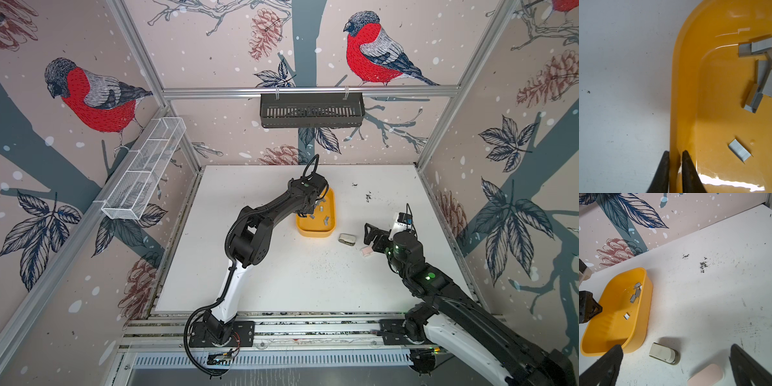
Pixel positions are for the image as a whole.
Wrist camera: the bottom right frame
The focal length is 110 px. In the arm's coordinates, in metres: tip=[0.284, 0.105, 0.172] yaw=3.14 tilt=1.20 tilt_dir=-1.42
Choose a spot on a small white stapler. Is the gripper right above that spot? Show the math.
Small white stapler: at (663, 353)
Where the gripper would land: (703, 366)
Error right in the image ~ -0.072 m
Error up in the image ~ 0.024 m
Image right, in the arm's axes = (cos(yaw), sin(yaw)) = (cos(3.14), sin(3.14)) = (-1.000, 0.002)
Image up, in the arm's axes = (-sin(yaw), cos(yaw)) = (-0.002, -1.000)
Move = error right * image right + error up * image up = -0.072 * (-1.000, 0.002) + 0.024 * (-0.002, -1.000) = (0.072, -0.024) m
Target = tip + move = (0.284, 0.105) + (0.072, -0.024) = (0.356, 0.081) m
Length of the move = sqrt(0.072**2 + (-0.024)**2) = 0.076 m
Lined up (within 0.02 m)? 0.076 >= 0.02, so no
